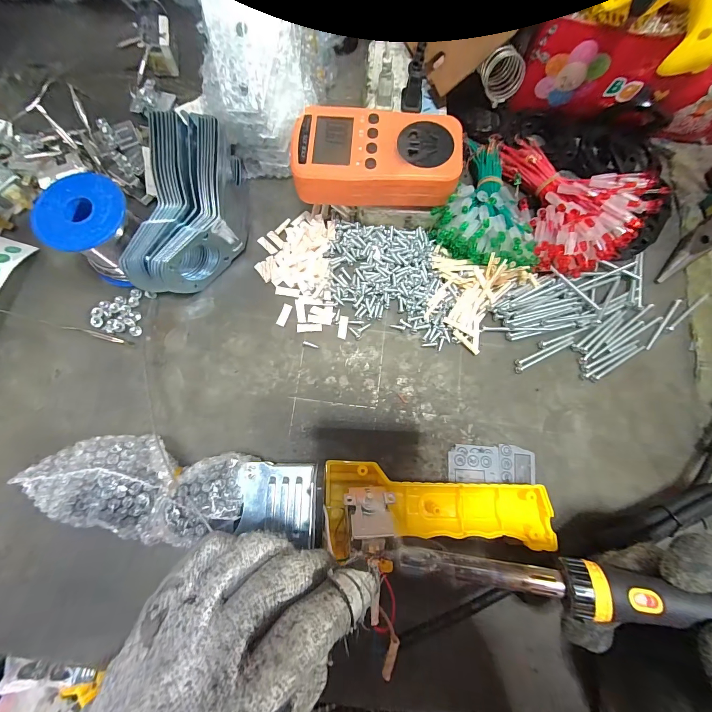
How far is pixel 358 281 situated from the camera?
0.929 feet

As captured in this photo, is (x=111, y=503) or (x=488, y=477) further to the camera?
(x=488, y=477)

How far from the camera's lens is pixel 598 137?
297mm

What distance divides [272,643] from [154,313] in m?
0.26

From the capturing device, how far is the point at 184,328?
0.888 ft

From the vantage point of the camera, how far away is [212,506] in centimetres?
19.2

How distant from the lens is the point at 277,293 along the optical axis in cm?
27.8

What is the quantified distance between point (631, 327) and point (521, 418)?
128mm

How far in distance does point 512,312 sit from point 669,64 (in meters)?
0.22

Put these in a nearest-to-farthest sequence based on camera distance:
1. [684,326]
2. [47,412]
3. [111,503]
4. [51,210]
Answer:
[111,503], [51,210], [47,412], [684,326]

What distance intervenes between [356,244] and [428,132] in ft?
0.32

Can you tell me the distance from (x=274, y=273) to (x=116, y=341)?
14.3cm

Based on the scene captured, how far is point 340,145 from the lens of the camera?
24.0 cm

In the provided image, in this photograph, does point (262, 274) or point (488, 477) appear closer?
point (488, 477)

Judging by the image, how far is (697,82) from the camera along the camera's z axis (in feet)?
0.89

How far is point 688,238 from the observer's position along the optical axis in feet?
0.96

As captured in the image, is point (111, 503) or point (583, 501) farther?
point (583, 501)

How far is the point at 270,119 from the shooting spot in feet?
0.85

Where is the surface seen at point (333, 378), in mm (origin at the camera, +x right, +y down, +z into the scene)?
(-19, 19, 266)

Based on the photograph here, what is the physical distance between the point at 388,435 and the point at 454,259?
6.30 inches

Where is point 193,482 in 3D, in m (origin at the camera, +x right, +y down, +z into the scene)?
(-0.101, 0.079, 0.197)

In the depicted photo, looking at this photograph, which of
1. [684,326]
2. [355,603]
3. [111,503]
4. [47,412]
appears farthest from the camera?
[684,326]

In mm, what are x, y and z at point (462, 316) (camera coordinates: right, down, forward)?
(92, -34, 272)
